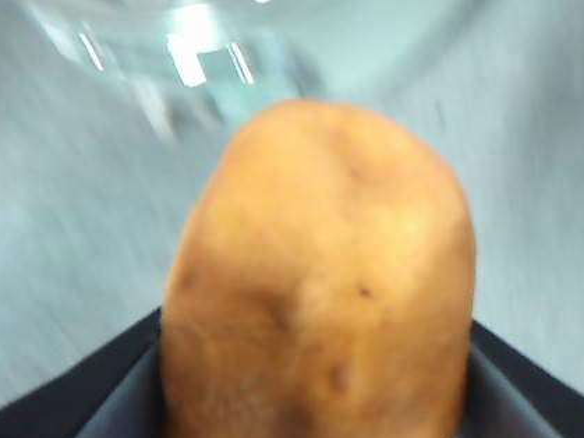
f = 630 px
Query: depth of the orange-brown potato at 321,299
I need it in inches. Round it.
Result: It's about 3 inches away.
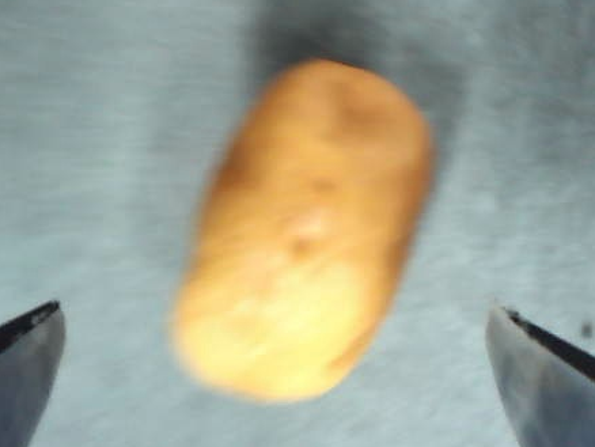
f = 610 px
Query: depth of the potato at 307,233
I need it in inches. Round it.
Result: It's about 6 inches away.
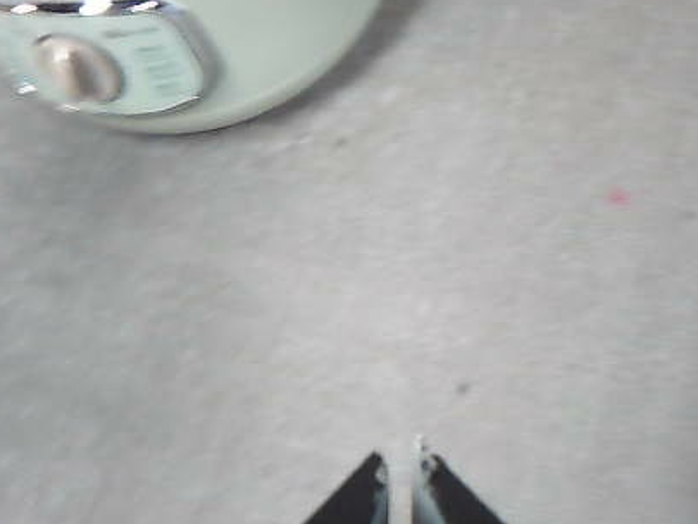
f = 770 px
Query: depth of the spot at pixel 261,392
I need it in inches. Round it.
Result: It's about 16 inches away.
